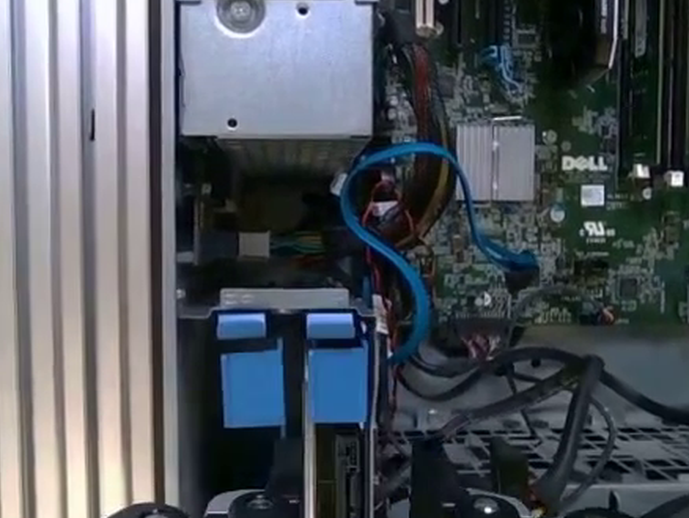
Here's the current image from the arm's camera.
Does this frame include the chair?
no

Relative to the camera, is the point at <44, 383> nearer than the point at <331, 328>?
no

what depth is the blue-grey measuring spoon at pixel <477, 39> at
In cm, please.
blue-grey measuring spoon not visible

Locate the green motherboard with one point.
<592, 202>

